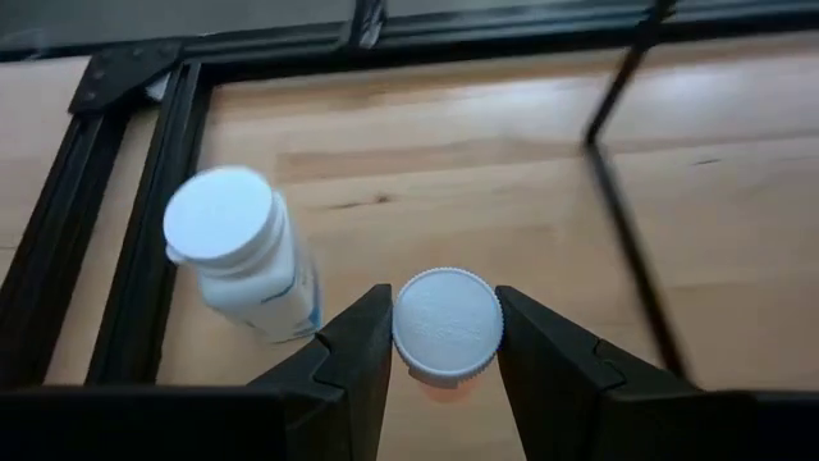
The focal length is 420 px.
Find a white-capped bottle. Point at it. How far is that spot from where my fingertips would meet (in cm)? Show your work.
Where the fingertips would meet: pixel (450, 307), depth ≈ 11.0 cm
White-capped bottle: pixel (445, 324), depth ≈ 9.6 cm
Forward = object depth − fingertip depth = 9.6 − 11.0 = -1.4 cm
Right of the fingertips ≈ -0.2 cm
Down from the fingertips ≈ 0.2 cm
Distance = √(forward² + right² + down²) = √((-1.4)² + (-0.2)² + 0.2²) = 1.4 cm
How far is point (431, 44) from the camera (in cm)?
28.8
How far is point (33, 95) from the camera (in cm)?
29.7
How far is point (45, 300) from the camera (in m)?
0.206
